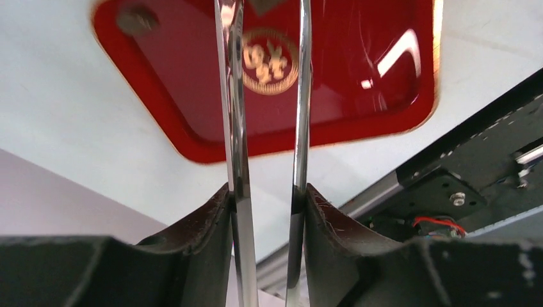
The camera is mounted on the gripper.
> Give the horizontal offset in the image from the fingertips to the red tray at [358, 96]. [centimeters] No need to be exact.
The side offset from the fingertips to the red tray at [358, 96] works out to 7 cm right.
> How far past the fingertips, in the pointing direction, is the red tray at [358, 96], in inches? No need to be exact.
Along where the gripper points, the separation between its tips and the red tray at [358, 96] is 4 in.
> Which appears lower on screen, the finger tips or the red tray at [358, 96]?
In the image, the finger tips appear lower than the red tray at [358, 96].
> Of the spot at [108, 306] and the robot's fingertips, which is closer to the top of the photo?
The robot's fingertips are nearer the top of the photo than the spot at [108, 306].
